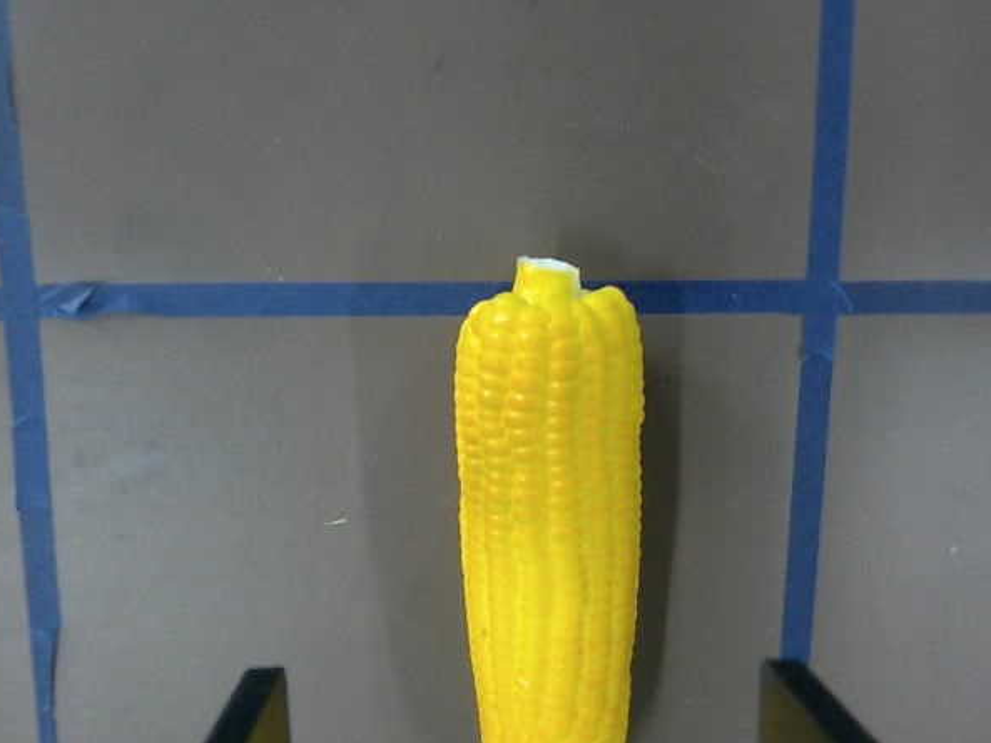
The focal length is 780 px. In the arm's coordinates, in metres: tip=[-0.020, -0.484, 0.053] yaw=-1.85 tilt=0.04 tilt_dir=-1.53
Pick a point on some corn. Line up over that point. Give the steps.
Corn: at (548, 374)
Going straight down, the gripper lands at: (502, 609)
Error right in the image ≈ 0.011 m
Error up in the image ≈ 0.062 m
Image right, in the arm's axes = (cos(yaw), sin(yaw)) = (cos(-1.85), sin(-1.85)) = (-0.276, -0.961)
Image up, in the arm's axes = (-sin(yaw), cos(yaw)) = (0.961, -0.276)
Move = error right * image right + error up * image up = 0.011 * (-0.276, -0.961) + 0.062 * (0.961, -0.276) = (0.057, -0.028) m
New position = tip + move = (-0.020, -0.484) + (0.057, -0.028) = (0.037, -0.512) m
Distance to move = sqrt(0.057^2 + (-0.028)^2) = 0.064 m
Lined up to begin with (within 0.02 m)? 0.064 >= 0.02, so no
